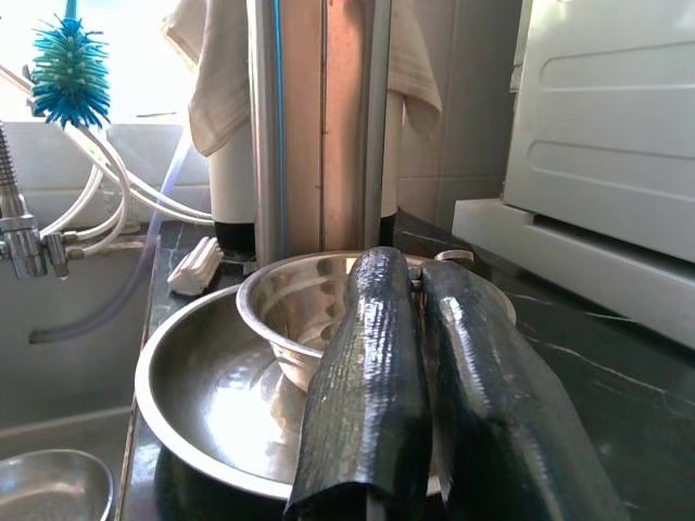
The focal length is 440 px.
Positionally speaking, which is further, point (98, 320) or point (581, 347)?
point (98, 320)

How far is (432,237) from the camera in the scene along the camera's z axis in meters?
0.54

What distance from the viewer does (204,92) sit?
0.40m

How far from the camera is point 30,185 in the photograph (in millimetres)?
471

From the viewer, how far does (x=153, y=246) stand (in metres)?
0.49

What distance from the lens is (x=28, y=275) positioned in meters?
0.37

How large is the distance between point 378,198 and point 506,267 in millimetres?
173

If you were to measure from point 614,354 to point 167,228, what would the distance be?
460 mm

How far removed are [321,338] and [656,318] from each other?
0.29 metres

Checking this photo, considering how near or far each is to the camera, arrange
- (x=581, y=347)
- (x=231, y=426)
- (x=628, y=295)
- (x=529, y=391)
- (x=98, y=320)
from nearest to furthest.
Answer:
(x=529, y=391), (x=231, y=426), (x=581, y=347), (x=628, y=295), (x=98, y=320)

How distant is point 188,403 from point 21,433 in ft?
1.52

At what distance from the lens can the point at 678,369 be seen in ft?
0.92

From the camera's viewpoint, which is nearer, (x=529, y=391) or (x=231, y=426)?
(x=529, y=391)

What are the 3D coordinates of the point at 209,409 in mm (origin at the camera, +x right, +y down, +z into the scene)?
(-72, 79, 219)

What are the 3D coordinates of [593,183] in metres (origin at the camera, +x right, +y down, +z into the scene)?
(0.234, -0.068, 0.417)

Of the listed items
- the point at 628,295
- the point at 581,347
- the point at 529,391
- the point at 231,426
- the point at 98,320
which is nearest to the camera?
the point at 529,391

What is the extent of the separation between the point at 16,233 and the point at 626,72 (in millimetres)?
537

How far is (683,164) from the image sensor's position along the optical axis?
13.38 inches

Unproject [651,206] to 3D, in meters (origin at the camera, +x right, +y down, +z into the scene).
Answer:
(0.255, -0.040, 0.367)

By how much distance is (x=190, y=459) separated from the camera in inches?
6.03

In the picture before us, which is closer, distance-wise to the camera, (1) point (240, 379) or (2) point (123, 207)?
(1) point (240, 379)

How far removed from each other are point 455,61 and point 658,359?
0.50 m

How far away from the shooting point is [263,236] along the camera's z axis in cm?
36.5
